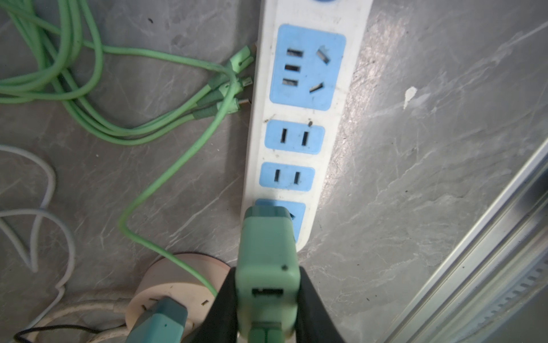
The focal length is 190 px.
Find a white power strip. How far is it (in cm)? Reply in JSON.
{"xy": [311, 32], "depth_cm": 9.0}
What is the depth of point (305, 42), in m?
0.09
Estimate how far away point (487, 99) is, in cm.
13.7
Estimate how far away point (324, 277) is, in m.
0.20
